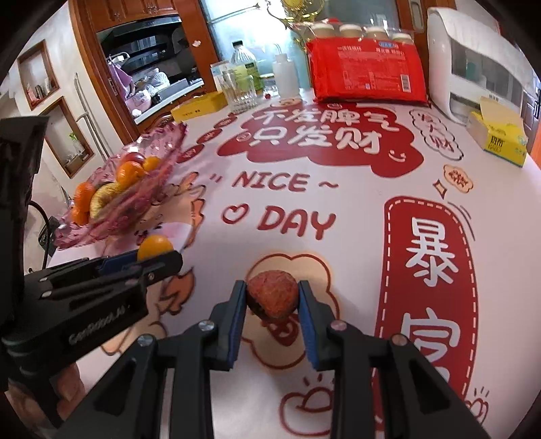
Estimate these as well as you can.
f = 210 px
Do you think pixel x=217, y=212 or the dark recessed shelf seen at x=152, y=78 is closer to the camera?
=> Pixel x=217, y=212.
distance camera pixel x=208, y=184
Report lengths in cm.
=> 26.4 centimeters.
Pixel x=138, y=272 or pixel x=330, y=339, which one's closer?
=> Pixel x=330, y=339.
